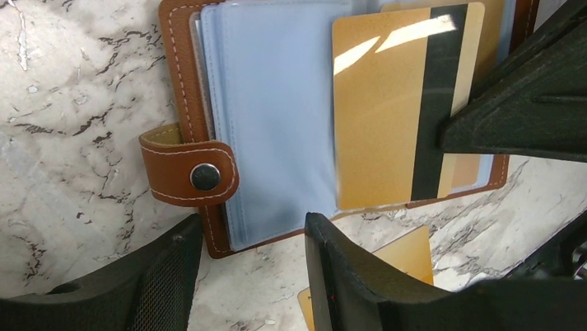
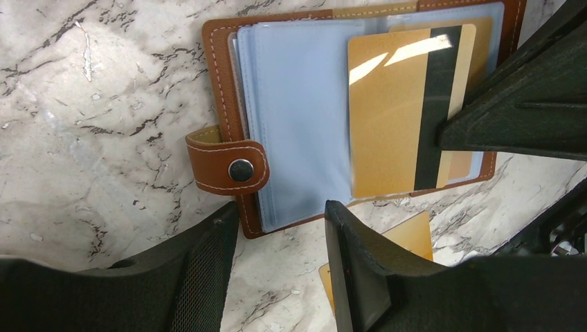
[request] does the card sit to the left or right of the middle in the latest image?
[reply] right
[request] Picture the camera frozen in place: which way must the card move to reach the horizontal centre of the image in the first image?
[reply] left
